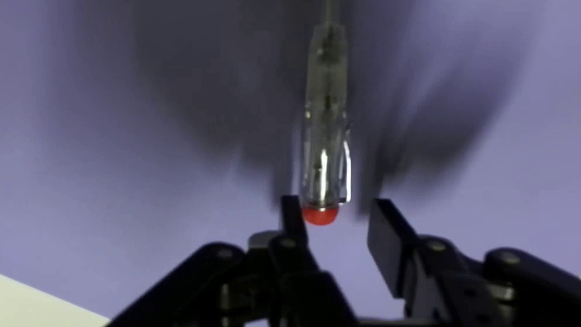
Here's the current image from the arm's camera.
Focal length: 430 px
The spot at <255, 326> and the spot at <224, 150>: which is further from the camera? That would be the spot at <255, 326>.
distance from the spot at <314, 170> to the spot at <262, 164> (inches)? About 0.9 inches apart.
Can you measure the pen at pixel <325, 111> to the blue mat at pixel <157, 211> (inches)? It comes to 3.4 inches.
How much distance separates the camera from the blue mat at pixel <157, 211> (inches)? Somewhere near 7.4 inches.
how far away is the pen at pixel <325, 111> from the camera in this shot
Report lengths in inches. The camera is 6.4 inches from the pen at pixel <325, 111>.
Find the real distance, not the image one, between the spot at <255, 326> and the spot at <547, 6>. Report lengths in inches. I get 7.1 inches.
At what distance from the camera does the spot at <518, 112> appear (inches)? Looks like 6.7 inches.
